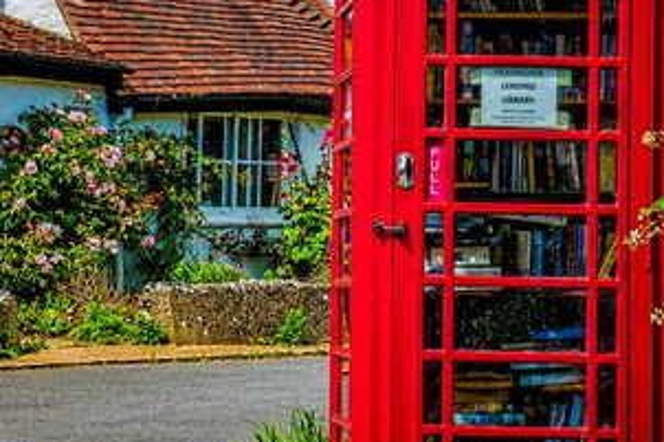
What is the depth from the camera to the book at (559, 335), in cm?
480.1
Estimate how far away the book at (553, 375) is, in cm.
482.4
